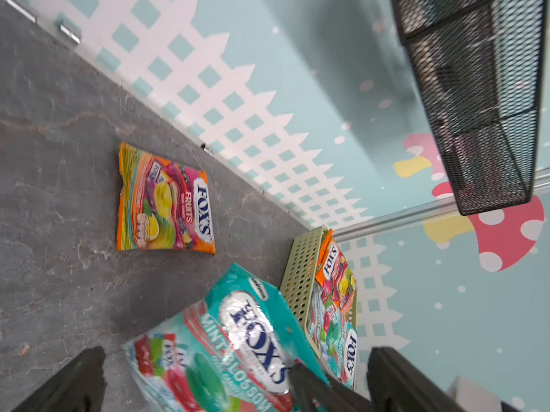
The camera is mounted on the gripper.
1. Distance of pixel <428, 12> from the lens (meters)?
0.252 m, roughly.
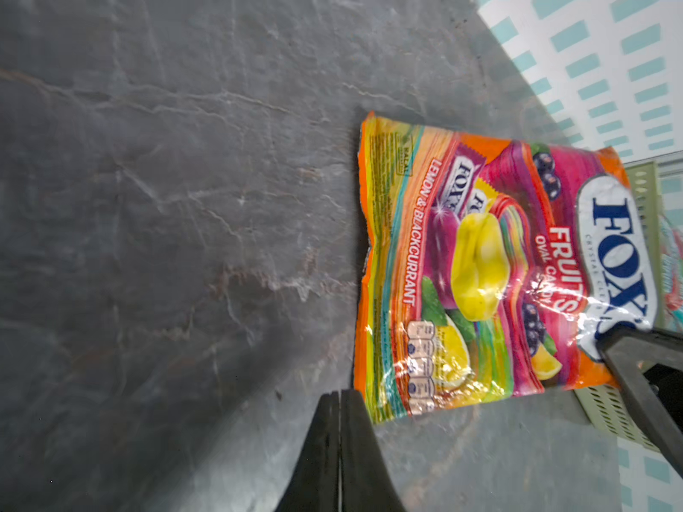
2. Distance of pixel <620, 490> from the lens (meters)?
0.493 m, roughly.
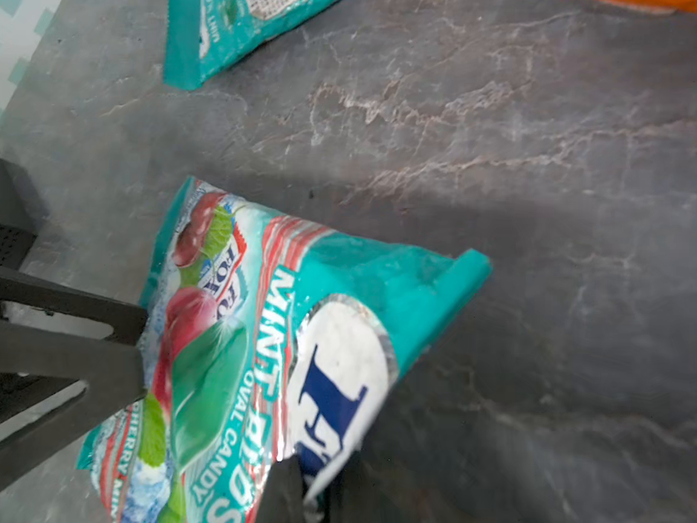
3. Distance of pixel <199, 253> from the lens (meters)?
0.153 m, roughly.
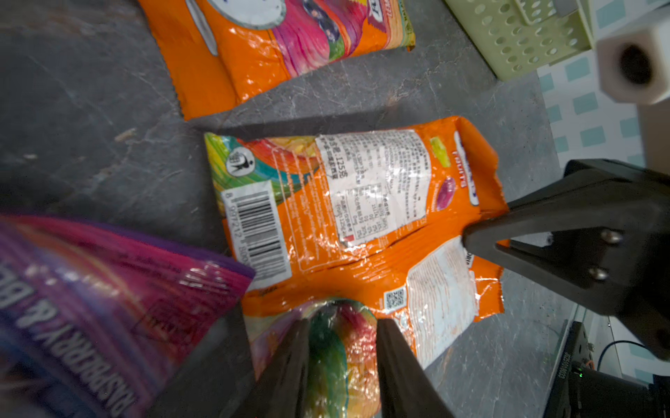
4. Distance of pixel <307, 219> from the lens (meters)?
0.092 m, roughly.
